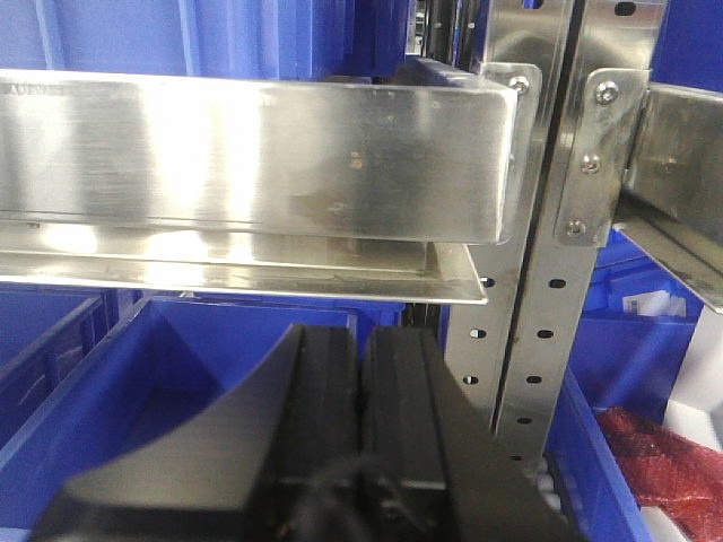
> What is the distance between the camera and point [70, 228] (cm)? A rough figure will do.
approx. 28 cm
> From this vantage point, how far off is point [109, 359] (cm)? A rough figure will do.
approx. 78 cm
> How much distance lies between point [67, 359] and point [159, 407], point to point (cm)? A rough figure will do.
approx. 16 cm
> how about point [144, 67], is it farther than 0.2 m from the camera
yes
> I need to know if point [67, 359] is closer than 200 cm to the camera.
yes
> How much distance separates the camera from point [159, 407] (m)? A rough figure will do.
approx. 0.90 m
